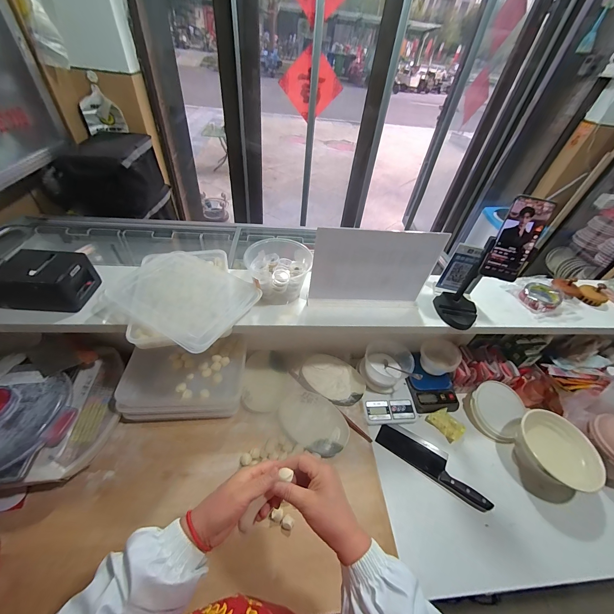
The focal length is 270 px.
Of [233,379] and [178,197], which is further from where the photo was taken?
[178,197]

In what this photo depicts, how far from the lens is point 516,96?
1678 millimetres

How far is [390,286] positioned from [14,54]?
5.567 ft

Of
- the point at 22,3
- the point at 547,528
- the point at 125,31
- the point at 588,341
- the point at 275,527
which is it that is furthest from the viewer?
the point at 125,31

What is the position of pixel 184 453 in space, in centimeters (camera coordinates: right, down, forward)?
(-30.5, 36.3, 67.7)

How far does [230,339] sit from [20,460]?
0.474 metres

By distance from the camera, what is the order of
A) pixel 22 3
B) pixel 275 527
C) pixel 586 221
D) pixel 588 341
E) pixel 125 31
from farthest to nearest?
pixel 586 221
pixel 125 31
pixel 22 3
pixel 588 341
pixel 275 527

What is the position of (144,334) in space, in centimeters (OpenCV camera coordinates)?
(-34.6, 6.0, 58.0)

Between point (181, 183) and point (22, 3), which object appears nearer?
point (22, 3)

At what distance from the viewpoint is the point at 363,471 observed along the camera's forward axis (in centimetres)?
68.8

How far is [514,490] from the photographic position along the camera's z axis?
704 mm

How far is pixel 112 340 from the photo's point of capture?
30.34 inches

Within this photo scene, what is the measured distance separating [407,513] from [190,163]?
2.413 meters

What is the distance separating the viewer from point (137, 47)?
1410mm

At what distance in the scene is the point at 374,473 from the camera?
684mm

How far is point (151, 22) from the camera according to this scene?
1.547 meters

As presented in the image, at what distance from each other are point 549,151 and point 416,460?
2486mm

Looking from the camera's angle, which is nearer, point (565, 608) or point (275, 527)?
point (275, 527)

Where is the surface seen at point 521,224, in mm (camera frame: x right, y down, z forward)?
(415, -160, 528)

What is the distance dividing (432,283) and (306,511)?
667 millimetres

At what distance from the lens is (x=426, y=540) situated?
2.087ft

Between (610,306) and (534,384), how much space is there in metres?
0.311

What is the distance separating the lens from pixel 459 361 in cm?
83.3
